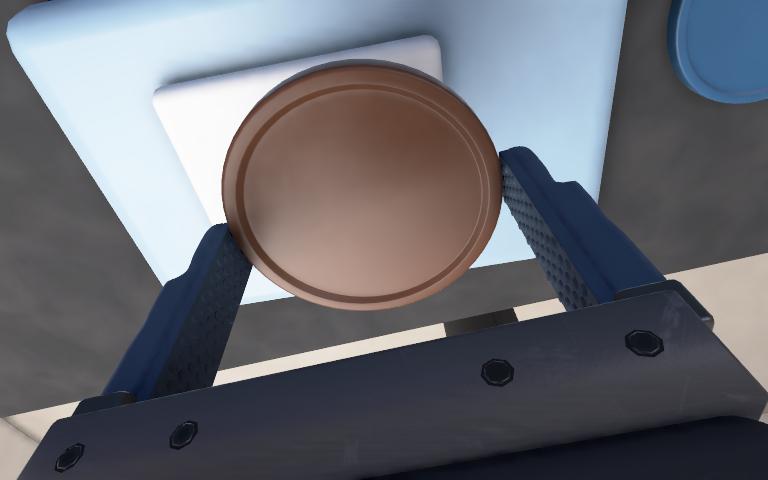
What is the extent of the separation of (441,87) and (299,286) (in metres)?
0.090

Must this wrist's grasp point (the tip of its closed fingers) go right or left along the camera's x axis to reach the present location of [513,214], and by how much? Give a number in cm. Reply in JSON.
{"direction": "right", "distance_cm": 5.0}

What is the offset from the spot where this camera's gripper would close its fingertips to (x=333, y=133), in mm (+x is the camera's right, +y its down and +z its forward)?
(-10, -22, -25)

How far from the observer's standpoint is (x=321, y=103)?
0.124 meters

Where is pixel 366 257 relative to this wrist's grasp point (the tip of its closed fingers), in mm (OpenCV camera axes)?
(-1, 18, 4)

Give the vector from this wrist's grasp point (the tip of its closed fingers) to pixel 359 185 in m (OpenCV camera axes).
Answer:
(-0.002, -0.007, -0.014)

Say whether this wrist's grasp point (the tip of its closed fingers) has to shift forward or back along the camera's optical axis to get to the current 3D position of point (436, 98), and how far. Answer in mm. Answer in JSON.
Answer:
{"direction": "back", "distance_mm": 31}

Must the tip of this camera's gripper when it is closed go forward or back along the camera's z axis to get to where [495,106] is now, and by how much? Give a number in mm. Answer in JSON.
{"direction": "forward", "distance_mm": 64}

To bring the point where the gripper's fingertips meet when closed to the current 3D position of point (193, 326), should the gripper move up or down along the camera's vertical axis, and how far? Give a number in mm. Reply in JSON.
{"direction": "down", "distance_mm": 35}

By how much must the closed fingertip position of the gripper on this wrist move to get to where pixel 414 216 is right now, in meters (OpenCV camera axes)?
(0.017, 0.003, -0.006)

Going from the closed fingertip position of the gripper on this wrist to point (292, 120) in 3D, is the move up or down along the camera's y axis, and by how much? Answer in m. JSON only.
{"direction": "up", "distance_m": 0.025}

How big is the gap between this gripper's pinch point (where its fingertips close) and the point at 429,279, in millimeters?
38

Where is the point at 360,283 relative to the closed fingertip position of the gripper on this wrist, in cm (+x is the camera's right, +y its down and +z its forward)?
(-0.3, 2.8, 1.1)

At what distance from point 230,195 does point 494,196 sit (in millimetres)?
89

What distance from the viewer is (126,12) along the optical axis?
0.616ft

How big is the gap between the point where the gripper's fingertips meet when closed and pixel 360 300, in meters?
0.039

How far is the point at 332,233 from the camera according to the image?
15.1 cm

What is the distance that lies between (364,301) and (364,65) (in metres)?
0.091

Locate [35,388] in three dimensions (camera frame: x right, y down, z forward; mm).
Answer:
(-324, 138, 387)

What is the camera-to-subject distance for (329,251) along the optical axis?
0.155 m
